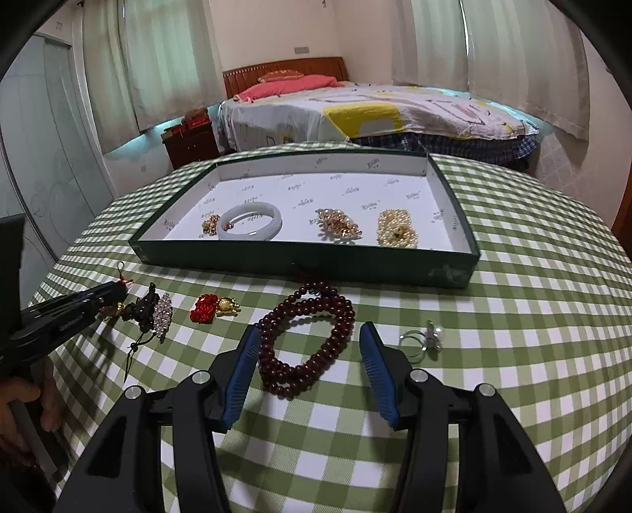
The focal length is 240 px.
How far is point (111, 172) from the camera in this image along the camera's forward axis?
1.73 m

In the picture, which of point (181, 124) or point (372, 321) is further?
point (181, 124)

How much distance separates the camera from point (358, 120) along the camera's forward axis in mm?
486

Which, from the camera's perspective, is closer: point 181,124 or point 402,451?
point 402,451

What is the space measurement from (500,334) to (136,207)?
0.58m

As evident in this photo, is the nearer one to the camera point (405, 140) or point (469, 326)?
point (469, 326)

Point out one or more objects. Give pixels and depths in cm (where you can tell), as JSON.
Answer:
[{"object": "dark red bead bracelet", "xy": [311, 339]}, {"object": "gold charm", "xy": [215, 307], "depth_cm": 17.3}, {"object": "shallow dark green tray", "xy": [308, 264], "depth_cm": 17.4}, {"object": "crystal strip", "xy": [156, 310], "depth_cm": 17.0}, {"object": "green-and-white checked cloth", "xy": [533, 276]}, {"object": "silver ring", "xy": [425, 339]}]

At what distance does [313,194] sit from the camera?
28.3 centimetres

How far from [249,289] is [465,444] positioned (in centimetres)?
17.4

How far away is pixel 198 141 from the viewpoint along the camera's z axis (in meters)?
1.74

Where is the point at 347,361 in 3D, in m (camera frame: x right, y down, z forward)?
(0.024, 0.054, 0.135)

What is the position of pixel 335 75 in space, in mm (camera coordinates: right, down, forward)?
(319, -2229, 2084)

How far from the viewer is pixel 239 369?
84 mm

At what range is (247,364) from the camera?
9.3cm

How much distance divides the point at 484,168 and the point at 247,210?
39.5cm

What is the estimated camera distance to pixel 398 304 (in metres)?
0.16

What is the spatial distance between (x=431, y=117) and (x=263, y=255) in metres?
0.70

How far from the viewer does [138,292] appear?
0.21 meters
